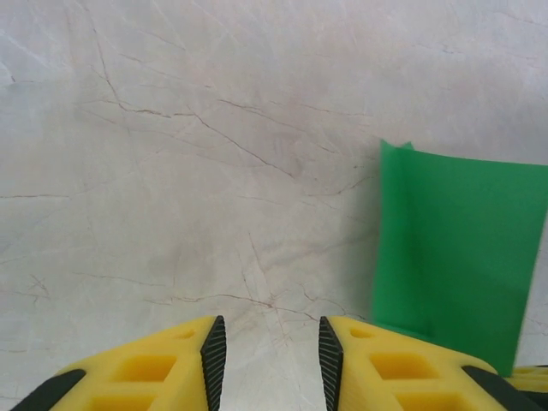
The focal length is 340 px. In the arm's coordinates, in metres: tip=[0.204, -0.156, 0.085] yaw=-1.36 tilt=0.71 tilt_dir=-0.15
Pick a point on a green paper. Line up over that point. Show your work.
Green paper: pixel (431, 218)
Where the gripper would land: (228, 309)
Error right in the image ≈ 0.108 m
Error up in the image ≈ 0.044 m
Image right, in the arm's axes = (cos(yaw), sin(yaw)) = (cos(-1.36), sin(-1.36)) = (0.209, -0.978)
Image up, in the arm's axes = (-sin(yaw), cos(yaw)) = (0.978, 0.209)
Move = error right × image right + error up × image up = 0.108 × (0.209, -0.978) + 0.044 × (0.978, 0.209) = (0.066, -0.096) m
New position = tip + move = (0.204, -0.156) + (0.066, -0.096) = (0.270, -0.252) m
Distance to move = √(0.066² + (-0.096)²) = 0.116 m
Already lined up (within 0.02 m)? 0.116 ≥ 0.02, so no
